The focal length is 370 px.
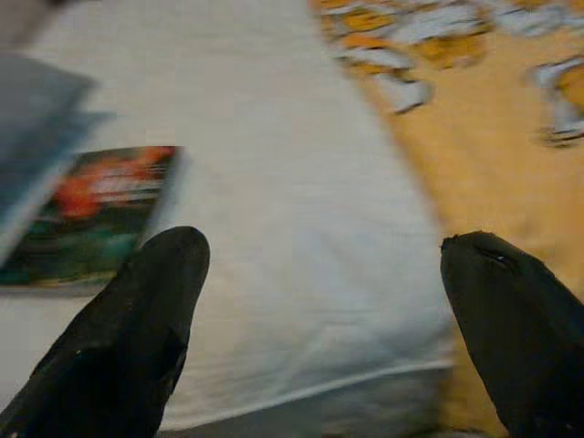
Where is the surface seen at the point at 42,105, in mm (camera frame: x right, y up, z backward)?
(-299, 141, -439)

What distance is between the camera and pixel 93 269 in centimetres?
33.9

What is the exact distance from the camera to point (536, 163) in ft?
1.291

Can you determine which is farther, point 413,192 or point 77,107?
point 77,107

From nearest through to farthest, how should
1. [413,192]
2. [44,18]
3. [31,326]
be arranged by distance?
[31,326] → [413,192] → [44,18]

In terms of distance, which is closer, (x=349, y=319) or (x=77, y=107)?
(x=349, y=319)

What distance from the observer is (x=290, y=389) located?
1.085 feet

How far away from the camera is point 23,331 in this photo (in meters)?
0.326

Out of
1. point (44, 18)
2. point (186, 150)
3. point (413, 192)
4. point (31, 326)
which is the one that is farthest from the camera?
point (44, 18)

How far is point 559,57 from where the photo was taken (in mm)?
539

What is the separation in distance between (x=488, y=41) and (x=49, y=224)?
2.221ft

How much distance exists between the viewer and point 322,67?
607mm

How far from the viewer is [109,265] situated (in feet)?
1.119

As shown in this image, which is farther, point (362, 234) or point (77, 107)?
point (77, 107)

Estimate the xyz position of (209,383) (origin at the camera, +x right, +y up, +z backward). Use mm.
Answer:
(-71, -135, -313)

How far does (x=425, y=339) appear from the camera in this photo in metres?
0.343

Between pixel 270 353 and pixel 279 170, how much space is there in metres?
0.206

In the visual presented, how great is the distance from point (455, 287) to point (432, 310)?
10.59 inches

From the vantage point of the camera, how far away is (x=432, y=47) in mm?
597

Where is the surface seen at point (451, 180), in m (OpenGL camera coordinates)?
(0.159, 0.044, -0.378)

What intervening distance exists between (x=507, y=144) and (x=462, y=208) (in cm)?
12.2

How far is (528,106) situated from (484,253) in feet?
1.559

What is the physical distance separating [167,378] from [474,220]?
0.336m
